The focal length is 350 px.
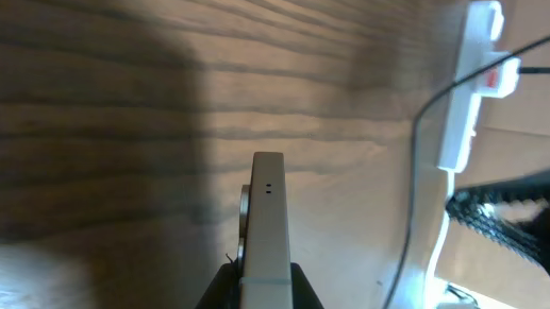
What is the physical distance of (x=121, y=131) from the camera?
10.0 cm

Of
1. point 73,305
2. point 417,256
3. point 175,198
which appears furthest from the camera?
point 417,256

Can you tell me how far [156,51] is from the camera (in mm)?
104

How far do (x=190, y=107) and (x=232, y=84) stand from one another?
0.071 feet

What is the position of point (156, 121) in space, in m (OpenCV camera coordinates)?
(-0.038, -0.011, 0.109)

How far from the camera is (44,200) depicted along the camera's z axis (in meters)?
0.086

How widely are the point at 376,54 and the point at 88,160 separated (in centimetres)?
19.7

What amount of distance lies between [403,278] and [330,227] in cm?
26.9

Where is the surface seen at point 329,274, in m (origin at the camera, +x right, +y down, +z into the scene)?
(0.039, 0.087, 0.250)

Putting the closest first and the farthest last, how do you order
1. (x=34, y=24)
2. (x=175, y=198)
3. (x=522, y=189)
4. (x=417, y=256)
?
(x=34, y=24) → (x=175, y=198) → (x=522, y=189) → (x=417, y=256)

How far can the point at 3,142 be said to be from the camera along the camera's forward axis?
76 millimetres

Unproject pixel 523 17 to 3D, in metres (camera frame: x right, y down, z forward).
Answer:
(0.501, -0.277, 0.731)

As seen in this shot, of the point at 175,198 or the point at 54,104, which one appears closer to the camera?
the point at 54,104

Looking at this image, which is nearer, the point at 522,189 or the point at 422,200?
the point at 522,189

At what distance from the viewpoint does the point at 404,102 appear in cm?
30.2

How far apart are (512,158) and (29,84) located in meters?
0.882

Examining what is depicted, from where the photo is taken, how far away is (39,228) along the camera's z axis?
0.282 ft

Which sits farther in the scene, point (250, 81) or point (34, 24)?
point (250, 81)

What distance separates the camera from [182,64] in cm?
11.3

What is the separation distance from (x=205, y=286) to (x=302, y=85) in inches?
4.08

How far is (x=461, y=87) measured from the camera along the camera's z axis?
42.9 centimetres

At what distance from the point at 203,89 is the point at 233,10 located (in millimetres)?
31

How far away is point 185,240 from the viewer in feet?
0.424
